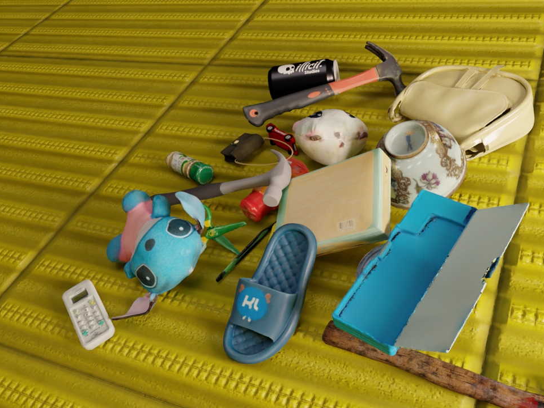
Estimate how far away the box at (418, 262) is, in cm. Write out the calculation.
Edges: (334, 323), (527, 204)
True span ≈ 29.1 cm
Span in pixels = √((527 - 334)² + (323 - 204)²) = 227 px
Focal length ≈ 520 px
Distance = focal length · true span / span in pixels = 520 · 29.1 / 227 = 66.7 cm
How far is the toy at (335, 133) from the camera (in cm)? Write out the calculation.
Edges: (293, 135), (368, 135)
True span ≈ 14.0 cm
Span in pixels = 368 - 293 = 75 px
Distance = focal length · true span / span in pixels = 520 · 14.0 / 75 = 97.1 cm
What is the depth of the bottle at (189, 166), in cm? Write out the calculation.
Edges: (167, 155), (212, 179)
True span ≈ 10.0 cm
Span in pixels = √((212 - 167)² + (179 - 155)²) = 51 px
Distance = focal length · true span / span in pixels = 520 · 10.0 / 51 = 102.0 cm
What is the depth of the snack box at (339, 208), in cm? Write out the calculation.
Edges: (278, 206), (390, 206)
True span ≈ 17.5 cm
Span in pixels = 390 - 278 = 112 px
Distance = focal length · true span / span in pixels = 520 · 17.5 / 112 = 81.2 cm
